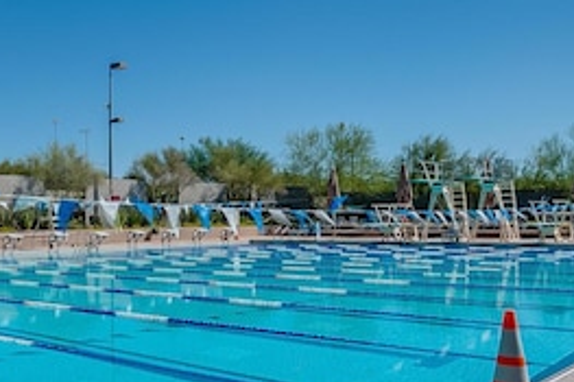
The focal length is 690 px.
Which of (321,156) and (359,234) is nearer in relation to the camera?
(359,234)

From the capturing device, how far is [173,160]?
155 feet

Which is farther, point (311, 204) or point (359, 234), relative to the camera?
point (311, 204)

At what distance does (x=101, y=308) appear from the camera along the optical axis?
35.7ft

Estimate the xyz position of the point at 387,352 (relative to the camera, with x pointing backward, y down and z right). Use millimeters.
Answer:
(-8138, 1817, 1056)

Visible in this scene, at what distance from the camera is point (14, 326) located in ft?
29.6

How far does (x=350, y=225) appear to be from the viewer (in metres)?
32.3

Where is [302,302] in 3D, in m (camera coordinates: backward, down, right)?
(-12.05, 1.91, 0.20)

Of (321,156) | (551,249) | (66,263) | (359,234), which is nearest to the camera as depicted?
(66,263)

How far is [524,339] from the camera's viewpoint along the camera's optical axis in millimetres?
8896

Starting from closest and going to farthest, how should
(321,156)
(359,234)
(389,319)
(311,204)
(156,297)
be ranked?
(389,319) → (156,297) → (359,234) → (311,204) → (321,156)

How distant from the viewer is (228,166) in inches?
2073

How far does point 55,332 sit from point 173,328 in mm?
1605

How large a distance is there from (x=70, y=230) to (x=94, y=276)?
12013 millimetres

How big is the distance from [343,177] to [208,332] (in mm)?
48084

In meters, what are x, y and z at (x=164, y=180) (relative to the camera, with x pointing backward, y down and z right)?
(-45.63, -0.70, -8.22)

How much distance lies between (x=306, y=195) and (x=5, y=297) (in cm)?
3775

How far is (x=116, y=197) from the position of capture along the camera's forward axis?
38868 mm

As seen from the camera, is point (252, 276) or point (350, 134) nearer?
point (252, 276)

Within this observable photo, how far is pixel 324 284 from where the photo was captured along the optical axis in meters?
14.6

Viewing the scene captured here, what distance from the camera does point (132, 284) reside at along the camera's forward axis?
14279 mm

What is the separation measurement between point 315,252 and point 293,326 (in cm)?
1426

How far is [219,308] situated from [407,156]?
51123mm
